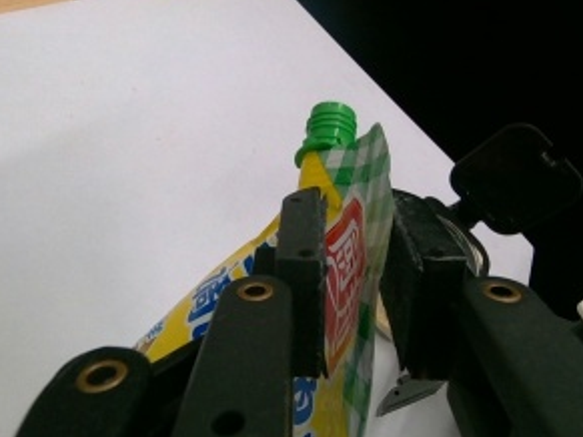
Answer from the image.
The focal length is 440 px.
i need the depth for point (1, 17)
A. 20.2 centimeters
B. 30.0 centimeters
B
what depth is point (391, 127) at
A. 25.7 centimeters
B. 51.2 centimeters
B
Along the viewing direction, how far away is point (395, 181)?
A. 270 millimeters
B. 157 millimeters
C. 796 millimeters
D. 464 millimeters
D
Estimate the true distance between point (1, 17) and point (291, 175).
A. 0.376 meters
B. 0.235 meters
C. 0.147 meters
B
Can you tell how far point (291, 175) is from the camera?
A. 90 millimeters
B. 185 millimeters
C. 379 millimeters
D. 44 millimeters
C
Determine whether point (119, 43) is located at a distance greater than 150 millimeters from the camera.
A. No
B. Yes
B
